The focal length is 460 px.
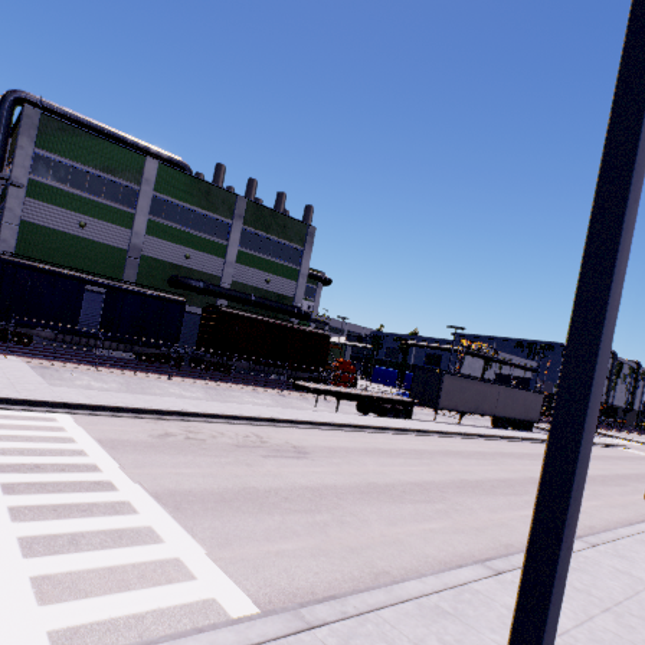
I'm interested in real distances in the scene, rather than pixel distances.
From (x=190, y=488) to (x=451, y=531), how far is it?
556 centimetres

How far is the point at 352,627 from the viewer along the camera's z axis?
492cm

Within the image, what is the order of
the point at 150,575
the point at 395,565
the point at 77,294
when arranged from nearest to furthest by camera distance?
1. the point at 150,575
2. the point at 395,565
3. the point at 77,294

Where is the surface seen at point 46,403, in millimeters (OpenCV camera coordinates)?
(-8310, 2465, 13015)

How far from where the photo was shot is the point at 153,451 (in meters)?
11.0

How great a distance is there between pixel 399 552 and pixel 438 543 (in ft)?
4.13

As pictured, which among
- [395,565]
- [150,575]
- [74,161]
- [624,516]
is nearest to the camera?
[150,575]

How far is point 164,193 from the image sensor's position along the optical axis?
114 feet

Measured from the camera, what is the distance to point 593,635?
6034mm

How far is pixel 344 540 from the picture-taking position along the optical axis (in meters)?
8.02

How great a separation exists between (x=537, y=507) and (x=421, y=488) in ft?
36.3

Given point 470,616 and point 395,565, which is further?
point 395,565

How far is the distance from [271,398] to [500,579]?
2219 centimetres

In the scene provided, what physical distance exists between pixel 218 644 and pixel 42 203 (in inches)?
1282

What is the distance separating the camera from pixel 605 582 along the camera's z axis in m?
8.07

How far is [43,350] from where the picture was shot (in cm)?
2559

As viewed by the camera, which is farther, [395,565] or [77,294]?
[77,294]

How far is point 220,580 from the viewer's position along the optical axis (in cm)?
572

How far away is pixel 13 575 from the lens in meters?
4.80

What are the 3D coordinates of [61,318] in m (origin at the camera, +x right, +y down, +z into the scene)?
(-15.42, -0.17, 25.83)

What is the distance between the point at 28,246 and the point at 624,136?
33631 millimetres

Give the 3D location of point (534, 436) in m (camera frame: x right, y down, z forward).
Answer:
(15.80, 8.76, 35.86)

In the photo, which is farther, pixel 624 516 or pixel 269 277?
pixel 269 277
